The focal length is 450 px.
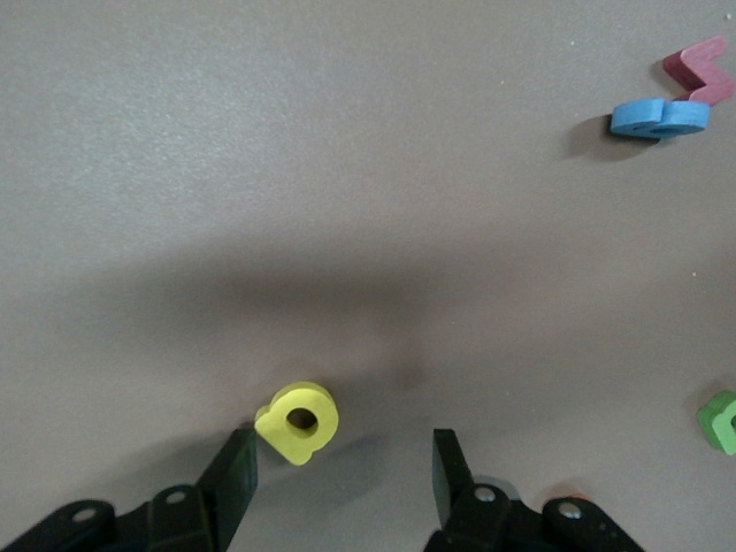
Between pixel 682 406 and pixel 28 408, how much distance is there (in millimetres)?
260

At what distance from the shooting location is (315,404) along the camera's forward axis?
156 mm

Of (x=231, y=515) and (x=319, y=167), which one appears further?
(x=319, y=167)

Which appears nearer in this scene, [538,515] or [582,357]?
[538,515]

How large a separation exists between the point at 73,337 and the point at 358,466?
0.108 m

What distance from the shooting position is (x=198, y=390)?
0.500 feet

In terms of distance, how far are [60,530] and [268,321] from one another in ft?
0.254

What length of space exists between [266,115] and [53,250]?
7.8 centimetres

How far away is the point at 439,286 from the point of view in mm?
167

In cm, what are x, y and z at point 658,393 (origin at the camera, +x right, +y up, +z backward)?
(12.9, -5.1, -19.9)

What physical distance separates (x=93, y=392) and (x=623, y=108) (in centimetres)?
20.7

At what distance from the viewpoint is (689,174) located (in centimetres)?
18.7

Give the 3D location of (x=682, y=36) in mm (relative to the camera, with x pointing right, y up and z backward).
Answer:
(125, 98, -177)

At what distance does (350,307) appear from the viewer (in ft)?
0.527

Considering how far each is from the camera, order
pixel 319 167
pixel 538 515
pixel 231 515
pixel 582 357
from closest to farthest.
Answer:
pixel 538 515 < pixel 231 515 < pixel 319 167 < pixel 582 357

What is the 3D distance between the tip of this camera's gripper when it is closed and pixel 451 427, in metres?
0.044

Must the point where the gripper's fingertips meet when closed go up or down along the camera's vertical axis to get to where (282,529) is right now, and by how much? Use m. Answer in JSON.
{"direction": "down", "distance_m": 0.031}

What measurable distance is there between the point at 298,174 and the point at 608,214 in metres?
0.125

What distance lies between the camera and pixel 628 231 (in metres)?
0.184

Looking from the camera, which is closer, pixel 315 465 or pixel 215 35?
pixel 215 35

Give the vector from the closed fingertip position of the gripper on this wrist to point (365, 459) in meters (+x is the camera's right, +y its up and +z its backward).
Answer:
(0.008, -0.006, -0.006)

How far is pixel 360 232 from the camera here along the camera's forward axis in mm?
158

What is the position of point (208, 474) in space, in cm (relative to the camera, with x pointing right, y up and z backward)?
(-4.6, -5.5, -12.5)

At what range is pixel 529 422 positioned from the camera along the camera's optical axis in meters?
0.185

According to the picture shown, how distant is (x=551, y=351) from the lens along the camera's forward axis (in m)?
0.183

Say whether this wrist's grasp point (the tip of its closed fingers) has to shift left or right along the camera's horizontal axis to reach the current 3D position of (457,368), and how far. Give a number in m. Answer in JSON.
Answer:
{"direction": "right", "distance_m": 0.044}

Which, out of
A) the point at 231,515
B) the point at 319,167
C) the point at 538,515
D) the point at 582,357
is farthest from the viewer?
the point at 582,357
